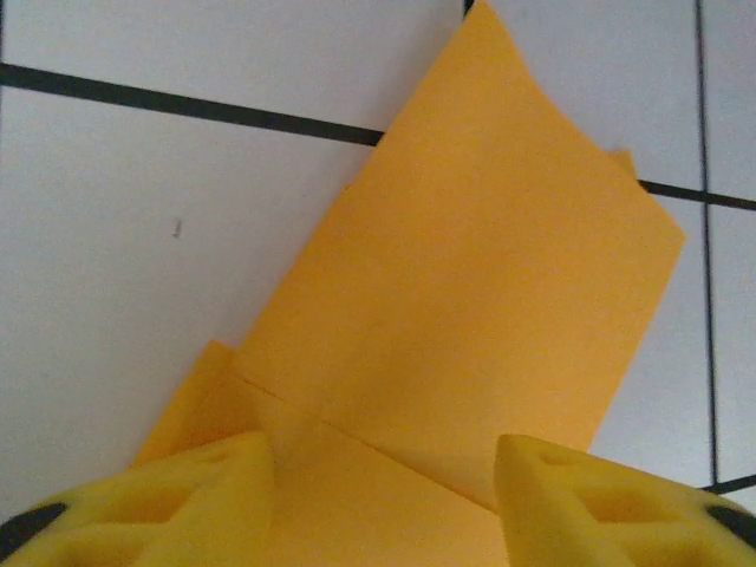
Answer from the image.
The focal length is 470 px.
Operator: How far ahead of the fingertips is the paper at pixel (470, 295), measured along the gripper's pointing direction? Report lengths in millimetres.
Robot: 34
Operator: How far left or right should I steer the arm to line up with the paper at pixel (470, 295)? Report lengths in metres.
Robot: 0.022 right
